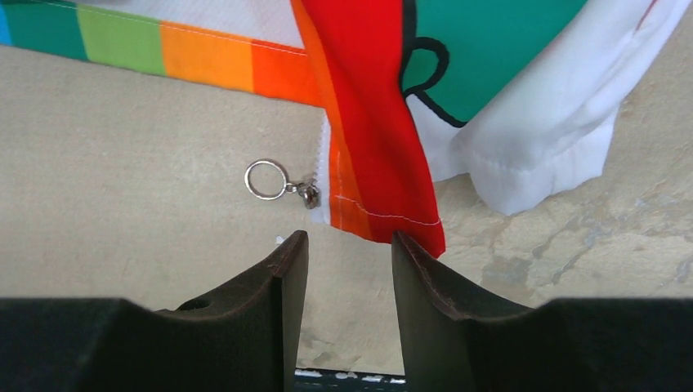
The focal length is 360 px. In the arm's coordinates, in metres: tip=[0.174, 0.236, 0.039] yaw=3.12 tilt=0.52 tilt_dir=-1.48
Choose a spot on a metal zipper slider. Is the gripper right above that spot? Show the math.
Metal zipper slider: at (304, 187)
Spot straight below the gripper: (351, 223)
Gap right in the image ≈ -0.024 m
Gap up in the image ≈ 0.011 m
Image right, in the arm's axes = (cos(yaw), sin(yaw)) = (cos(3.12), sin(3.12)) = (-1.000, 0.022)
Image up, in the arm's axes = (-sin(yaw), cos(yaw)) = (-0.022, -1.000)
Move = gap right · image right + gap up · image up = -0.024 · (-1.000, 0.022) + 0.011 · (-0.022, -1.000) = (0.024, -0.012) m
Goal = tip + move = (0.174, 0.236) + (0.024, -0.012) = (0.198, 0.224) m
Length of the move = √(0.024² + (-0.012)²) = 0.027 m
Lined up (within 0.02 m)? 0.027 ≥ 0.02, so no
